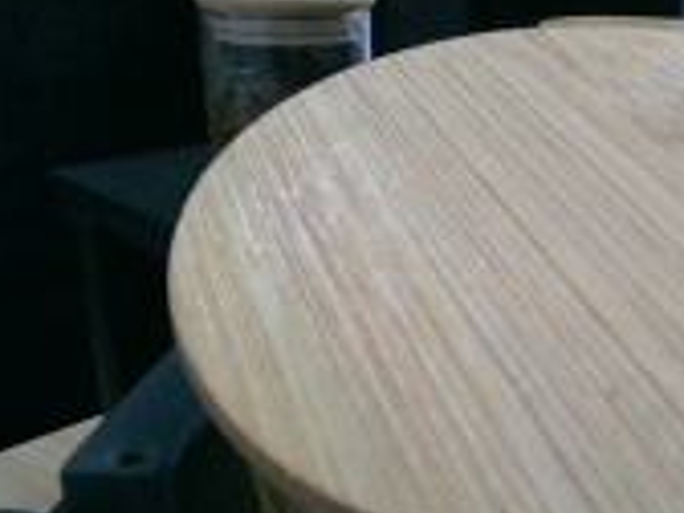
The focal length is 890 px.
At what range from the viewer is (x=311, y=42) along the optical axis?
0.334 m

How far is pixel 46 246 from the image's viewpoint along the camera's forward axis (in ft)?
4.536

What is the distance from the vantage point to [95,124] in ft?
4.526

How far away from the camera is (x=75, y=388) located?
1.462m

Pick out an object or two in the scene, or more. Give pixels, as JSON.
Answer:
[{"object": "round bamboo lid", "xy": [633, 307]}]

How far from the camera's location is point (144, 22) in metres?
1.375

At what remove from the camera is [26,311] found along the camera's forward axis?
138.7cm

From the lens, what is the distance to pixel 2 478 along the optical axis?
1.948ft
